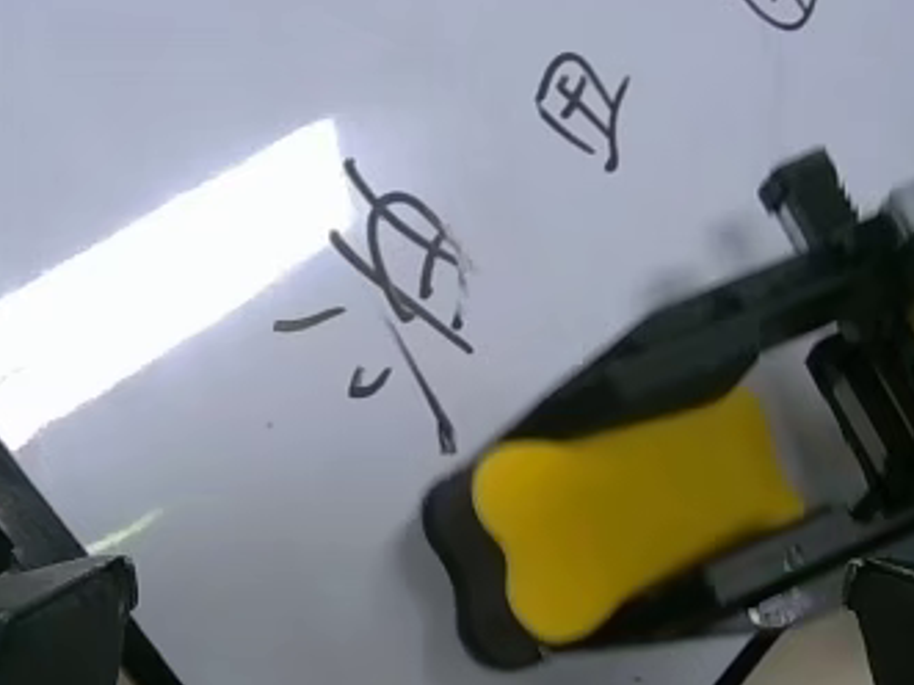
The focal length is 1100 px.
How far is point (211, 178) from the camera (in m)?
0.171
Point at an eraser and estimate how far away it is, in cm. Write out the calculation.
Pixel: (628, 512)
Edges: (446, 569), (792, 486)
Span in the image = sqrt((792 - 446)^2 + (569 - 486)^2) = 356 px
Actual span: about 6.0 cm
Depth = focal length * actual span / span in the image = 1100 * 6.0 / 356 = 18.5 cm
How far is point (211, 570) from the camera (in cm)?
16.0
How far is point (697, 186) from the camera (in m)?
0.226
